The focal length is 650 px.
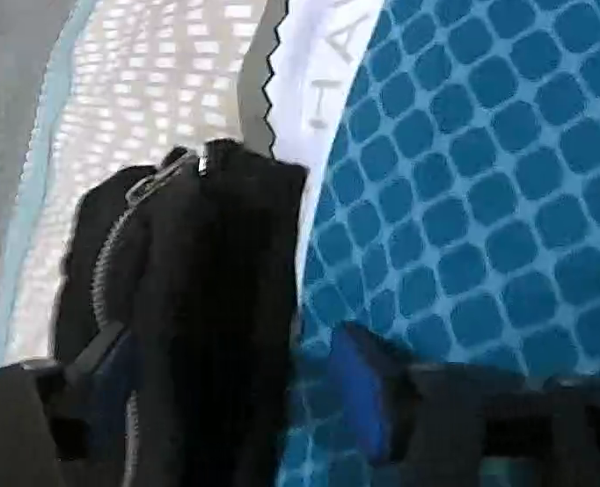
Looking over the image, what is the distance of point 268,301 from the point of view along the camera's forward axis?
159mm

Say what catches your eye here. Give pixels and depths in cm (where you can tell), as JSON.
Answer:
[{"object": "pants", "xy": [192, 250], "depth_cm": 16.0}, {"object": "teal checked panel", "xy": [579, 145]}, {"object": "zipper", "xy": [100, 271]}]

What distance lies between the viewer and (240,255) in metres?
0.16

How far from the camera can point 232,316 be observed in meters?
0.16

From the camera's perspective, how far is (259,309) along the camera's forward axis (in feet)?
0.52

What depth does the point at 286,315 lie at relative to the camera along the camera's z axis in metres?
0.16

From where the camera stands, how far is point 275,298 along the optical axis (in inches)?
6.28

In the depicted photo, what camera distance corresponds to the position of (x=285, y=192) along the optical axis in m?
0.17

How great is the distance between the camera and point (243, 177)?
16.8 centimetres
